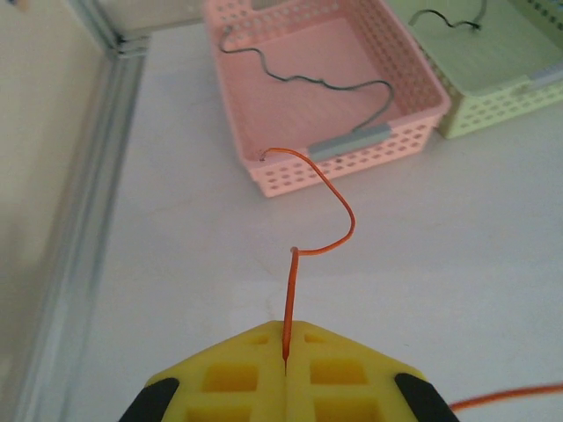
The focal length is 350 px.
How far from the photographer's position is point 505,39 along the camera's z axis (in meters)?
0.450

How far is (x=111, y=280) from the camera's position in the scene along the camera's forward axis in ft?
1.269

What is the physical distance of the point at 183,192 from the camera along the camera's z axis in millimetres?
426

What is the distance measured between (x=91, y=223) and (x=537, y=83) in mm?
520

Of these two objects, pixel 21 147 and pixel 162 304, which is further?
pixel 21 147

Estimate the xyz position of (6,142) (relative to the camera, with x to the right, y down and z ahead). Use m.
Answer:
(-0.329, -0.081, 0.409)

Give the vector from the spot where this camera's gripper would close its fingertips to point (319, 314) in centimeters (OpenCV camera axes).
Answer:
(3.5, 6.6, 24.3)

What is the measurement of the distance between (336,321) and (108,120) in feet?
1.454

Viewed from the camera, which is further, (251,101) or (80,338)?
(251,101)

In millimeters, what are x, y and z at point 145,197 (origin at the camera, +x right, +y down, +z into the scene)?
(-170, -16, 430)

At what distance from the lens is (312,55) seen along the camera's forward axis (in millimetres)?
491

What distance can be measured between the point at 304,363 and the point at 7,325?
459mm

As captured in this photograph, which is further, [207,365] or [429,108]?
[429,108]

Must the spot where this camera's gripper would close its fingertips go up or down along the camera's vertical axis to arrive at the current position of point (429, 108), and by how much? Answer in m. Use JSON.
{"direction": "up", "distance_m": 0.131}

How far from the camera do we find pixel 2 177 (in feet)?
1.306

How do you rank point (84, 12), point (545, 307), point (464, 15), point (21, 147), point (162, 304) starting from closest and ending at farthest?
point (545, 307) < point (162, 304) < point (21, 147) < point (464, 15) < point (84, 12)

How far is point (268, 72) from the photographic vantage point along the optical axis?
0.487 meters

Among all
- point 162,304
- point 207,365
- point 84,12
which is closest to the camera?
point 207,365

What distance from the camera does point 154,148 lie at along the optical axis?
1.525 feet

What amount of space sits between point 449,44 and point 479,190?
0.733 feet

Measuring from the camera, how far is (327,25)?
51.5cm

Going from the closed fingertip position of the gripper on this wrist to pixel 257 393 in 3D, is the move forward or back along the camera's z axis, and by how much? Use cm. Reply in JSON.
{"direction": "back", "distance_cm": 3.3}

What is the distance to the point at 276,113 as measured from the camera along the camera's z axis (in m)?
0.453

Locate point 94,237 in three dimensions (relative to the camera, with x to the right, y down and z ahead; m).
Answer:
(-0.233, 0.034, 0.427)

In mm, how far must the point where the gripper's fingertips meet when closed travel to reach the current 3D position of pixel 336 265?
269

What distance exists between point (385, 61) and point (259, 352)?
43.7 centimetres

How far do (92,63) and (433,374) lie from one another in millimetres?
665
